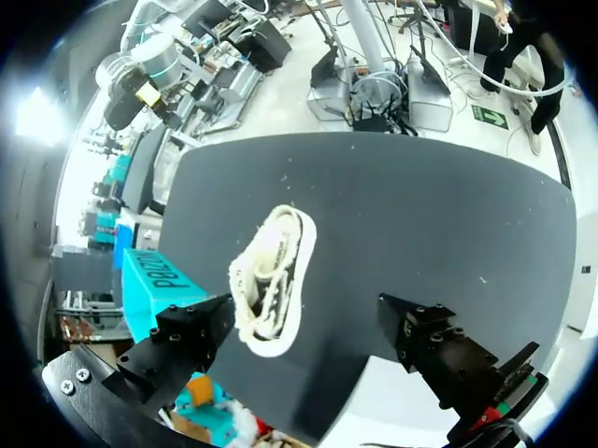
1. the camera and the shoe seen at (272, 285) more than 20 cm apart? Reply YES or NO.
YES.
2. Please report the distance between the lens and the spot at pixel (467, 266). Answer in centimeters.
Approx. 20.6 cm.
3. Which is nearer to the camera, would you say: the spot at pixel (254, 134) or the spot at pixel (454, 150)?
The spot at pixel (454, 150).
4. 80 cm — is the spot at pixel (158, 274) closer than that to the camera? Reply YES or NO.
YES.
